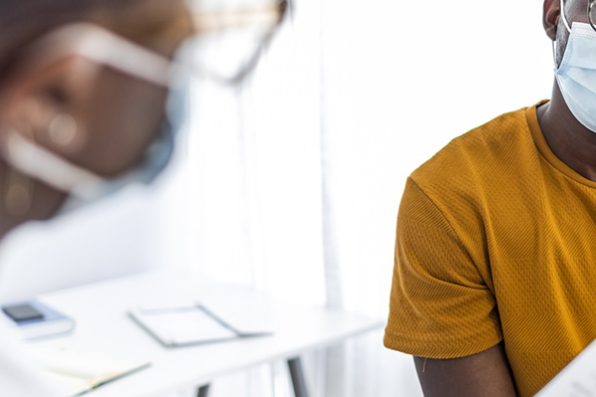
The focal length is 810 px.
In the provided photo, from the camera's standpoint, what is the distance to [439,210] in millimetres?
1177

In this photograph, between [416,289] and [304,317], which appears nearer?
[416,289]

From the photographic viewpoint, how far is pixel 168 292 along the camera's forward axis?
2.02 m

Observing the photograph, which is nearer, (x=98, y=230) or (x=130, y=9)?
(x=130, y=9)

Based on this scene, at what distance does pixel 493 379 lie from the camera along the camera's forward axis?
114 cm

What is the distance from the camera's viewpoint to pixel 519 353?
45.2 inches

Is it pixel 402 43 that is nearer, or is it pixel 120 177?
pixel 120 177

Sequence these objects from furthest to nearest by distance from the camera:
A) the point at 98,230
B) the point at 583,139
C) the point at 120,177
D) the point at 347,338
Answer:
1. the point at 98,230
2. the point at 347,338
3. the point at 583,139
4. the point at 120,177

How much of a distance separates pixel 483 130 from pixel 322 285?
939 millimetres

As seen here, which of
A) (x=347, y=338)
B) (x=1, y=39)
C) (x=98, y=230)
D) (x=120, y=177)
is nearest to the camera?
(x=1, y=39)

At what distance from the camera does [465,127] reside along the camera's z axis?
1752mm

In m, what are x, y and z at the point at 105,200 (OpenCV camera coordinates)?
(-0.13, 0.00, 0.54)

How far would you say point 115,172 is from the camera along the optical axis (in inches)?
19.2

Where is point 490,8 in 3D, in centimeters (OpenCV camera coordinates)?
(41, -40, 168)

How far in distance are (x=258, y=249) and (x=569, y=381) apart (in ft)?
5.00

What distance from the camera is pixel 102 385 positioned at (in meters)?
1.46

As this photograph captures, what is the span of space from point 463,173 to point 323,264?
89 cm

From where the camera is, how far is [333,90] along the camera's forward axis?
193cm

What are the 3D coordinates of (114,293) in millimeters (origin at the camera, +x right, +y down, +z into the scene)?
(-449, 232, 2014)

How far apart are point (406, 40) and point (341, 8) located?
0.19m

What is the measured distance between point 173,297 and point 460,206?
1.00 meters

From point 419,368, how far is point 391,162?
723 mm

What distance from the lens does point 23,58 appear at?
42cm
